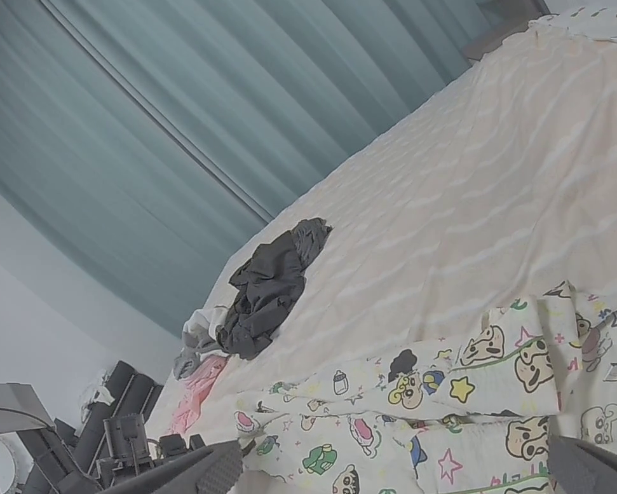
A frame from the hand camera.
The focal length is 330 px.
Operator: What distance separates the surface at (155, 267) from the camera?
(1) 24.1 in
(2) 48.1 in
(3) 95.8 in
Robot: 3
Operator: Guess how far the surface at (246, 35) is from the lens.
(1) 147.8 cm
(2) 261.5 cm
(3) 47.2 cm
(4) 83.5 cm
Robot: 1
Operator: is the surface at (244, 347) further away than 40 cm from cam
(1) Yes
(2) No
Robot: 1
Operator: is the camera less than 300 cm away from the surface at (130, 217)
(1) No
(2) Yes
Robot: 2
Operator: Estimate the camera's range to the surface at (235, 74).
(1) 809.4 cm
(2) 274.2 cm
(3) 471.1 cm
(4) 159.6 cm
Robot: 4
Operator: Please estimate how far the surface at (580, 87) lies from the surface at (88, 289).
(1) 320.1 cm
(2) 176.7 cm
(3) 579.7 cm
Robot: 1
